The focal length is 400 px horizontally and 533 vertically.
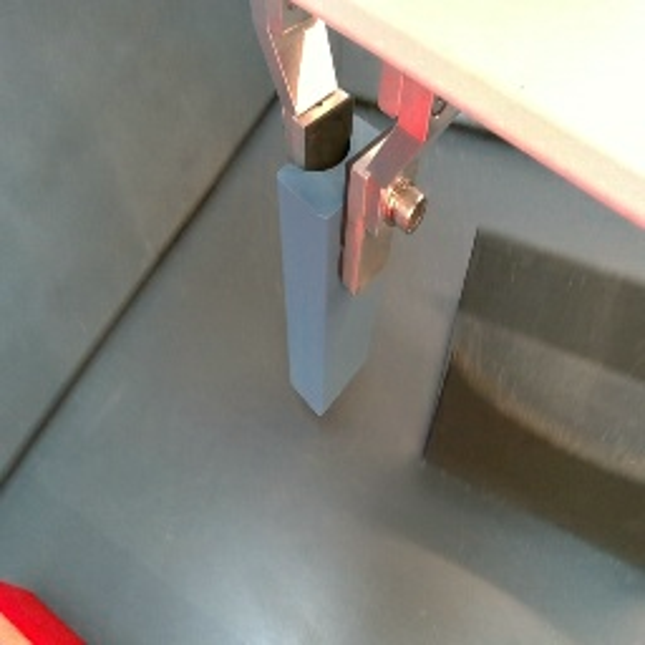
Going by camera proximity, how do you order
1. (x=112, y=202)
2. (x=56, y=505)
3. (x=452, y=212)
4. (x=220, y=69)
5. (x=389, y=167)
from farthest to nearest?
(x=220, y=69) → (x=452, y=212) → (x=112, y=202) → (x=56, y=505) → (x=389, y=167)

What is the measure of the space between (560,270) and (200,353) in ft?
0.723

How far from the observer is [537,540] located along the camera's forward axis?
192 mm

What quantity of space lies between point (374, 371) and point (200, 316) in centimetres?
12.1

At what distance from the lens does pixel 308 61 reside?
12.4cm

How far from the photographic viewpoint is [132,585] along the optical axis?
19.5cm

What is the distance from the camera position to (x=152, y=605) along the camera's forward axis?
0.191 meters

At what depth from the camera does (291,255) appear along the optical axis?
0.158 m

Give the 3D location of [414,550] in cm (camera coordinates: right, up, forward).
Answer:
(4.9, -8.4, 19.4)

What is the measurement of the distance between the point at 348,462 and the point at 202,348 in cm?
11.0

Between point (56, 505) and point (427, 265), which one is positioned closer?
point (56, 505)

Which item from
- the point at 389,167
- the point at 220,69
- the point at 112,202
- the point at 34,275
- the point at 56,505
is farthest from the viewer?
the point at 220,69

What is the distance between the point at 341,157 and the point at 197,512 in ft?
0.510

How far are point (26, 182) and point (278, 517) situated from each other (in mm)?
215

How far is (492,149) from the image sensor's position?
32.7 centimetres

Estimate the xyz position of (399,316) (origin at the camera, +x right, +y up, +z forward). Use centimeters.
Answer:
(5.5, 0.4, 25.8)

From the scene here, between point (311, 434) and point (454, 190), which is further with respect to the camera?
point (454, 190)

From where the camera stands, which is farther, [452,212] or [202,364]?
[452,212]

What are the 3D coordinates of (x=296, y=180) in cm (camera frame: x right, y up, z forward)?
(-0.7, 3.8, 13.8)

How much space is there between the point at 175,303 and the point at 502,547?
0.228 m

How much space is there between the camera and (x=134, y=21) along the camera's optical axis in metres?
0.293

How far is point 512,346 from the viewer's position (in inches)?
9.20

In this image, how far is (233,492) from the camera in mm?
213
